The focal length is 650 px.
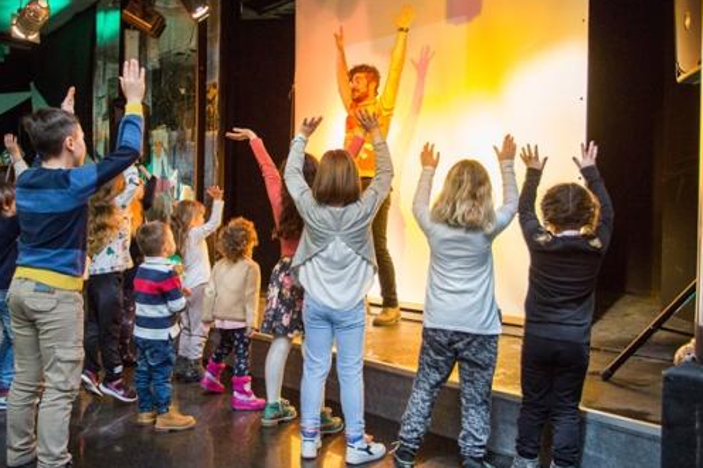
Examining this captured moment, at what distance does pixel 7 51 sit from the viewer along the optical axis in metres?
11.1

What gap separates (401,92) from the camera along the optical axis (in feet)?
17.8

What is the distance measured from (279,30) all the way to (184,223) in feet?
11.5

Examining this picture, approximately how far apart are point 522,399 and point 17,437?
80.9 inches

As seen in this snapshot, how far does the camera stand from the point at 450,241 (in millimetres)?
2749

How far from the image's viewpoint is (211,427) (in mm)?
3352

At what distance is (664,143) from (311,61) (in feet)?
10.3

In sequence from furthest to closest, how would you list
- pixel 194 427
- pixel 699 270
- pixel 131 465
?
1. pixel 194 427
2. pixel 131 465
3. pixel 699 270

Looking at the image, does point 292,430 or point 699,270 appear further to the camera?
point 292,430

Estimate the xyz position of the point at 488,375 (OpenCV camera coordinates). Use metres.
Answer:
(0.57, 0.59, 2.75)

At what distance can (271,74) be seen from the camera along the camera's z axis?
7.04m

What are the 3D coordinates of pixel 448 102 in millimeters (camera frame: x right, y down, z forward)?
(760, -1031, 5083)

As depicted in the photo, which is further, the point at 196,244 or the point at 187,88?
the point at 187,88

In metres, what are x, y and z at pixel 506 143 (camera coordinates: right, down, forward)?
(0.66, -0.38, 2.76)

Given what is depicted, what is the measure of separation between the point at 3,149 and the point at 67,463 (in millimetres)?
10273

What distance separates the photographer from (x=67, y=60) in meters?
10.0

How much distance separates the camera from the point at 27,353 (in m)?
2.43

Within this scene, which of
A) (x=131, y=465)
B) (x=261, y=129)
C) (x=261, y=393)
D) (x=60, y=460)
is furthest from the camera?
(x=261, y=129)

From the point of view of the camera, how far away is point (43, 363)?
2.43m

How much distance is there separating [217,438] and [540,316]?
66.1 inches

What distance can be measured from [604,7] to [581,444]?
9.92ft

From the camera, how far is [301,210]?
293 cm

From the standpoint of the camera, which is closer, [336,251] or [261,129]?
[336,251]
